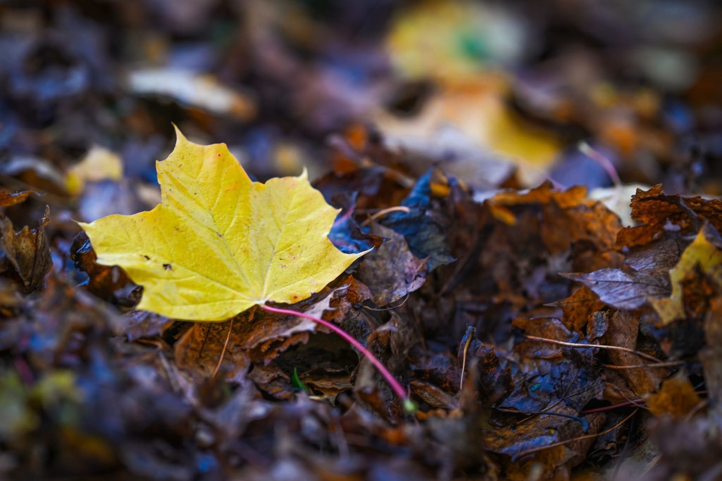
the curled dry leaf at 391,269 grip opening = 1.2 inches
